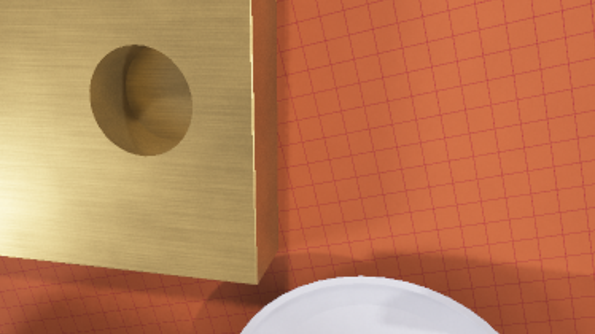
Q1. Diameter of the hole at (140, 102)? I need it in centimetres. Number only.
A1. 4.3

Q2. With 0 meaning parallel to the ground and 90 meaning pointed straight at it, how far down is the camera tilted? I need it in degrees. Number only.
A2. 70

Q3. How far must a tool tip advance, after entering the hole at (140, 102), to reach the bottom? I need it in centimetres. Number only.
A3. 2.7

